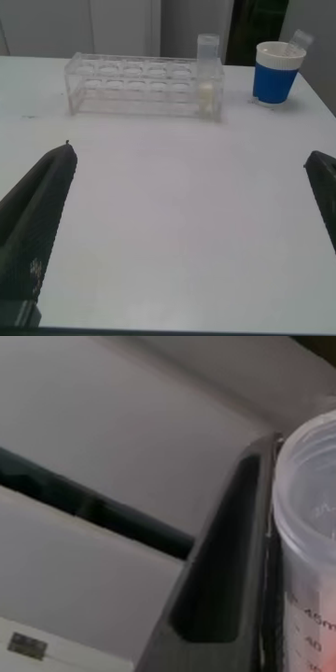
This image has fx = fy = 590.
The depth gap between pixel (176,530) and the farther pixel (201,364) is 0.5 metres.
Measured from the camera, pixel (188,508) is 1.6 metres away.
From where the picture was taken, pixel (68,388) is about 1.6 metres away.
